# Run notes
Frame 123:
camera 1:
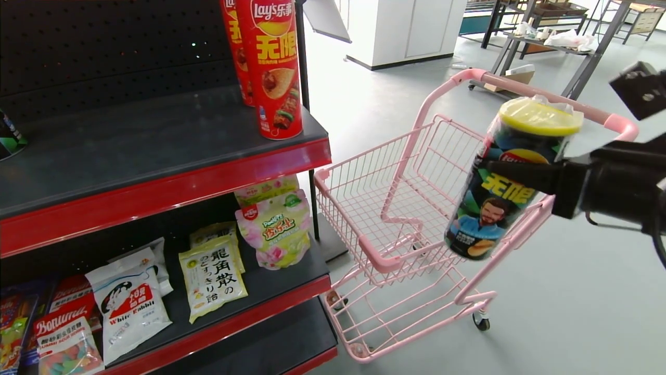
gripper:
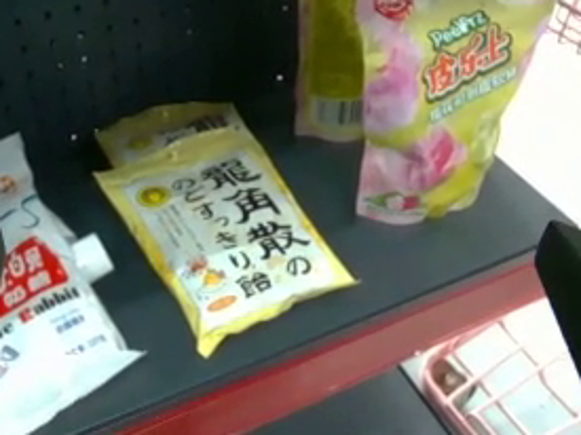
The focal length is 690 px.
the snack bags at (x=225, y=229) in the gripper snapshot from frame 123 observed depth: 0.528 metres
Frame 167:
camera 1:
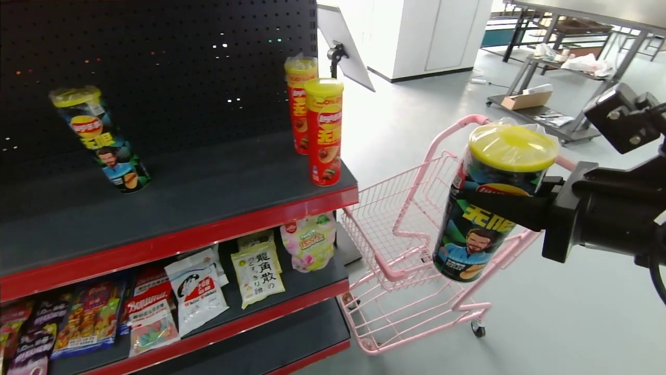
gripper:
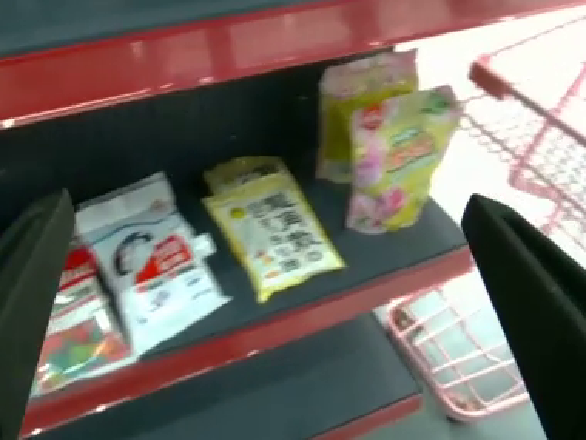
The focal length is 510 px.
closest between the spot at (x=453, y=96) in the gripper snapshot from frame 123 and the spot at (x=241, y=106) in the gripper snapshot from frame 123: the spot at (x=453, y=96) in the gripper snapshot from frame 123
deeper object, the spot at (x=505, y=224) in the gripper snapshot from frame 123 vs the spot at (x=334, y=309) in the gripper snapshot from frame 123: the spot at (x=505, y=224) in the gripper snapshot from frame 123
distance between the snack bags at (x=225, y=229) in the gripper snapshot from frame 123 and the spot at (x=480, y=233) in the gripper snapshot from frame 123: 0.215 metres
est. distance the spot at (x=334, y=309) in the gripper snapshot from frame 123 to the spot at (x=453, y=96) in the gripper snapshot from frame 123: 0.181 metres
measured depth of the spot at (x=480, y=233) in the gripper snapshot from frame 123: 0.592 metres
